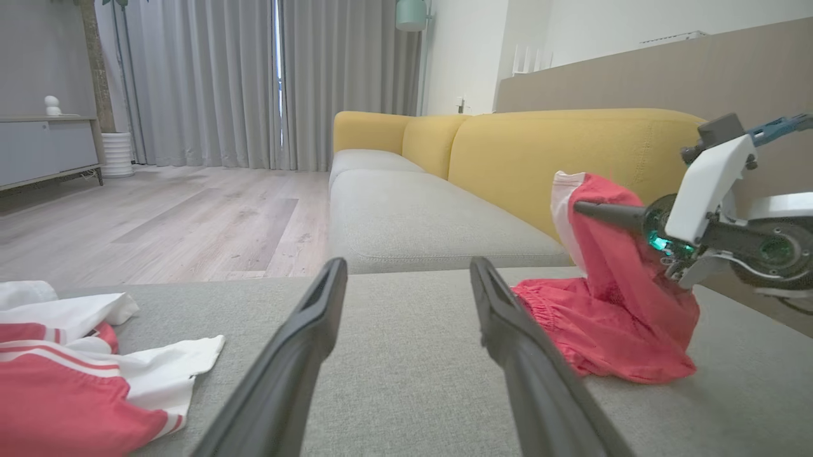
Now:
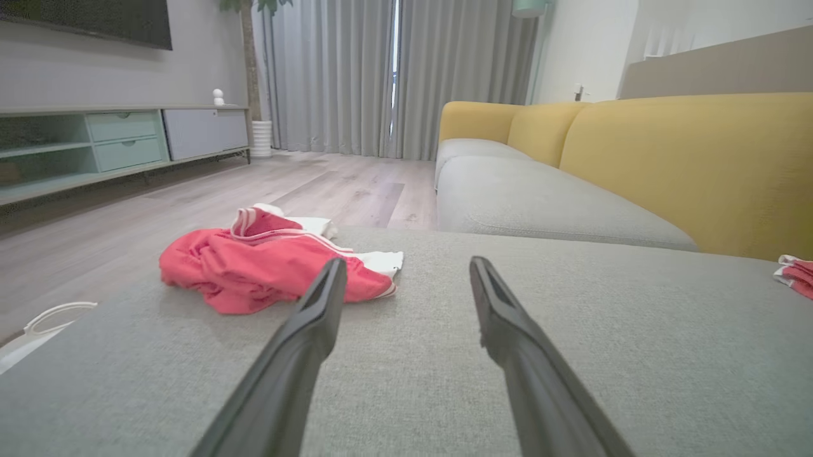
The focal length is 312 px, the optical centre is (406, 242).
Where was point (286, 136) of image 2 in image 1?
[153, 149]
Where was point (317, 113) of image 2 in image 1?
[191, 123]
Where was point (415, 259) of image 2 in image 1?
[242, 343]
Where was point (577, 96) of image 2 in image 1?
[459, 109]
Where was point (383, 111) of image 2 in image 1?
[271, 120]
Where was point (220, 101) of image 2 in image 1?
[55, 111]
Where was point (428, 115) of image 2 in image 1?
[321, 124]
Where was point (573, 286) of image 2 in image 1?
[441, 353]
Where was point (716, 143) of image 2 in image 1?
[575, 156]
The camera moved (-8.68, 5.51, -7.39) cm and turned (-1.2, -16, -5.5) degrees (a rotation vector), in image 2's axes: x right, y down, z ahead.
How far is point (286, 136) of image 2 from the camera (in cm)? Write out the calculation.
In image 1: (153, 149)
Lens distortion: too large to triangulate
Estimated depth ≈ 370.0 cm
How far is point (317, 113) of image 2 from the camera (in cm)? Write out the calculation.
In image 1: (191, 123)
Lens distortion: small
Without the rotation = (191, 123) rotated by (1.2, 16, 5.5) degrees = (310, 117)
Shift in x = 310 − 317 = -7 px, too small to triangulate
Estimated depth ≈ 360.3 cm
